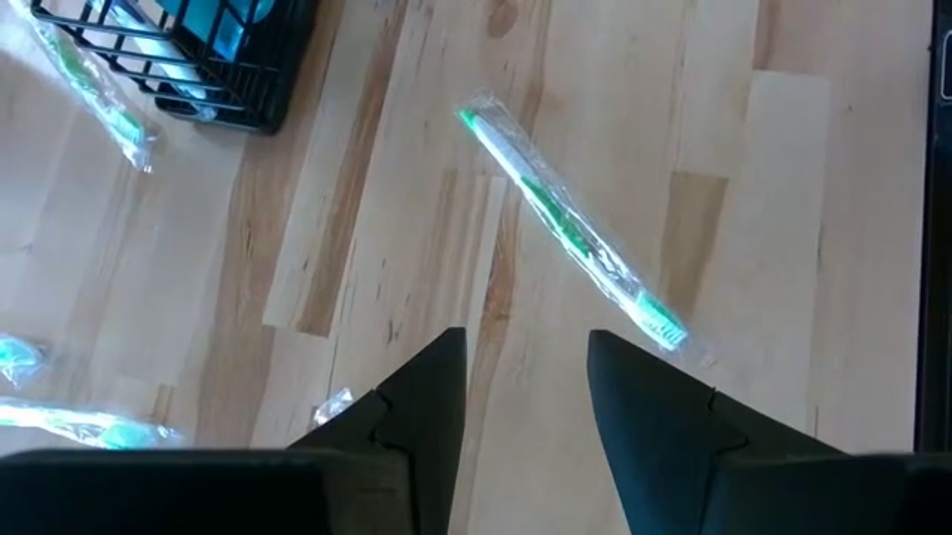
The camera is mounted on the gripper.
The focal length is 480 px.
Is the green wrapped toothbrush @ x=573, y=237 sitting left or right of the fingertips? right
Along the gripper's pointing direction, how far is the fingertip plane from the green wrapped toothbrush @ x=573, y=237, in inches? 6.5
